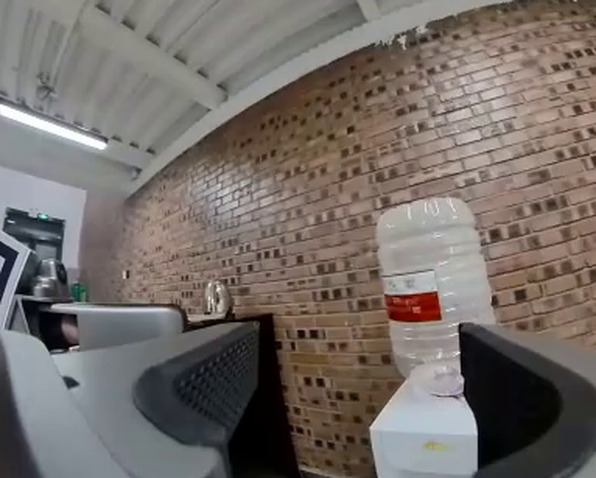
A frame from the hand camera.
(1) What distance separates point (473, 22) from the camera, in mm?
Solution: 685 millimeters
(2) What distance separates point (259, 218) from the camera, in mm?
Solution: 1409 millimeters
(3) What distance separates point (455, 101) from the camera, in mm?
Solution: 769 millimeters
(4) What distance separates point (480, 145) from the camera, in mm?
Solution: 706 millimeters
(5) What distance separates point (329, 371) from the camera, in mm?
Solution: 1057 millimeters
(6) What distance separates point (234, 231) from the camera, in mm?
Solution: 1537 millimeters
